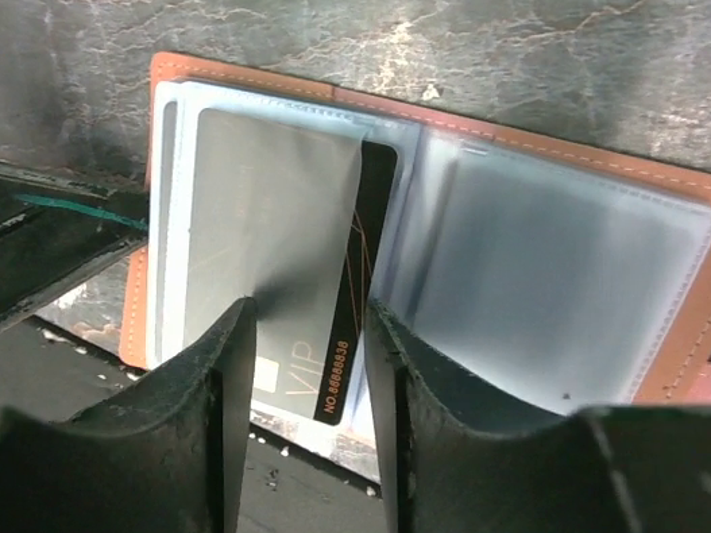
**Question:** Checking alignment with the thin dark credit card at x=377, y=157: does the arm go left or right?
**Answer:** Right

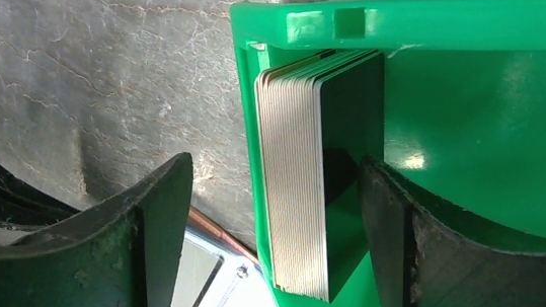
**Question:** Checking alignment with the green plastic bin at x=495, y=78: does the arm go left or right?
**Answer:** Right

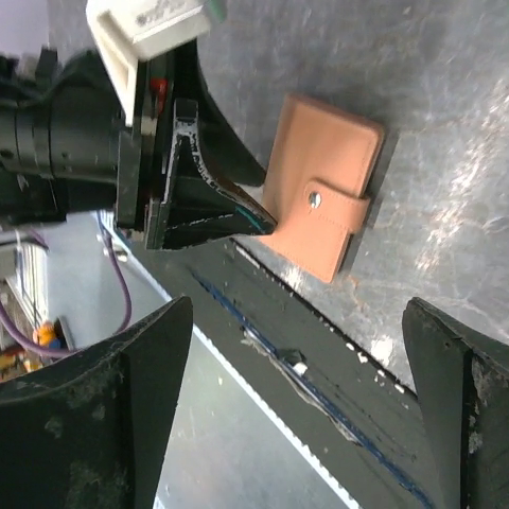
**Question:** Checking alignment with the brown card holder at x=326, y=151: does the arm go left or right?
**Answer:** Right

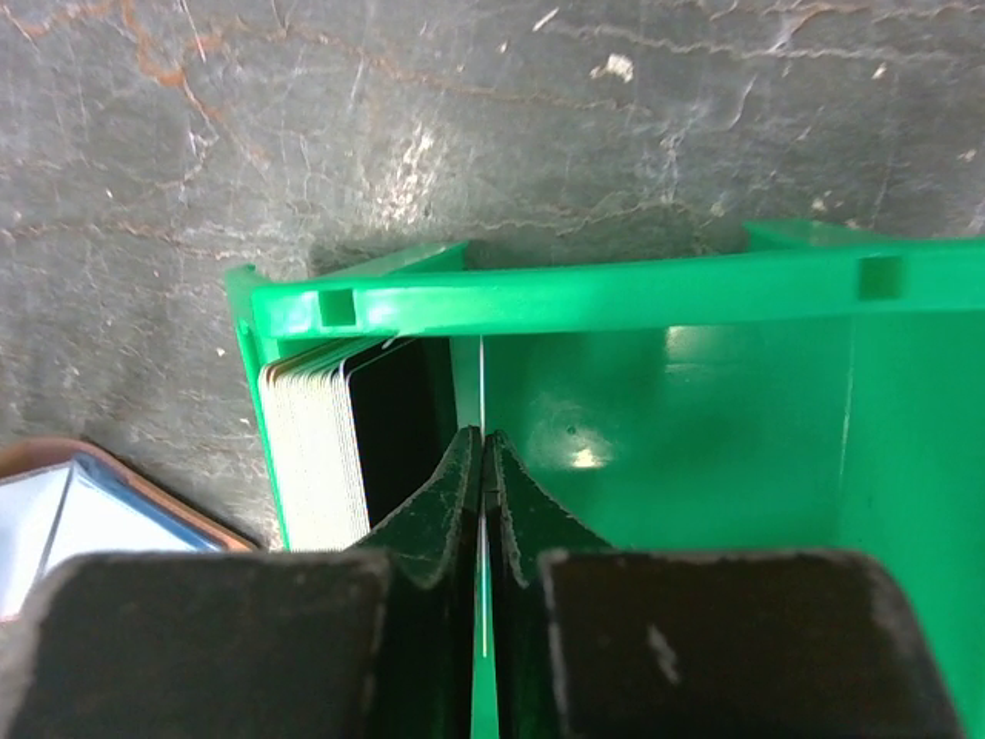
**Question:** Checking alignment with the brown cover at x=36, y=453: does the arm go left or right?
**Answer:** Left

